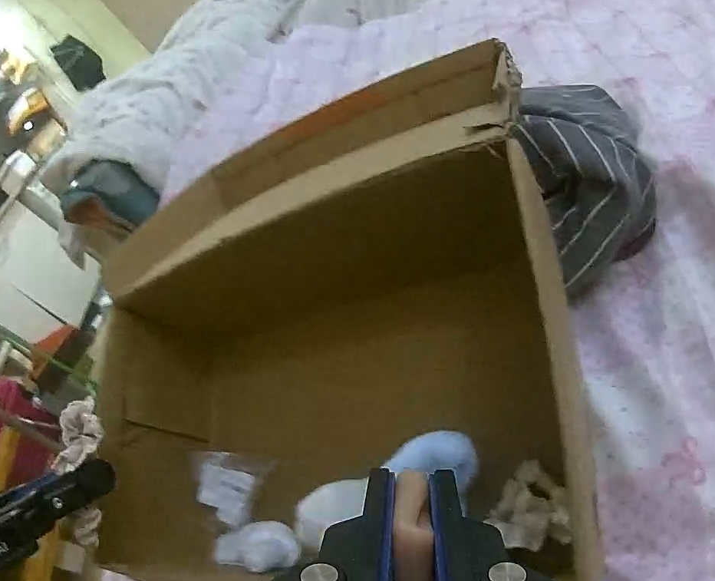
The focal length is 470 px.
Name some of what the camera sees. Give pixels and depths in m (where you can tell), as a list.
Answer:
- cardboard box [550,310]
- plastic packet [232,485]: 0.300 m

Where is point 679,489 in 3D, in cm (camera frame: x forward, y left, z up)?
(16.5, -14.7, -8.7)

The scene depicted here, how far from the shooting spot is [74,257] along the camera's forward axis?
3.026 feet

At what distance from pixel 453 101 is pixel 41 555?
5.411 ft

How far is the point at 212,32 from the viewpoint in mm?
857

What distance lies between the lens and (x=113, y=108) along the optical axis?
67.1 centimetres

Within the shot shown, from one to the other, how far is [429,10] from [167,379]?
69.8cm

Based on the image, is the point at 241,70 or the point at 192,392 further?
the point at 241,70

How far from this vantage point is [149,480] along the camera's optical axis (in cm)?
28.7

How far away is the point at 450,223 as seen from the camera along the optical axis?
236 mm

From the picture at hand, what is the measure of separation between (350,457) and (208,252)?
14.6 cm

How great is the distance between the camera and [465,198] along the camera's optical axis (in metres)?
0.22

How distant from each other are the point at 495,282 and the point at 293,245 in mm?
118

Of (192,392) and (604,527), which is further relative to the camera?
(192,392)

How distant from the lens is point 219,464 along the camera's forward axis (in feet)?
1.02

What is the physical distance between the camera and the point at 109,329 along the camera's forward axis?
29.7cm

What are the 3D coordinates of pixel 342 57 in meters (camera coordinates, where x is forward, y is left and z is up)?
(0.753, 0.035, 0.408)
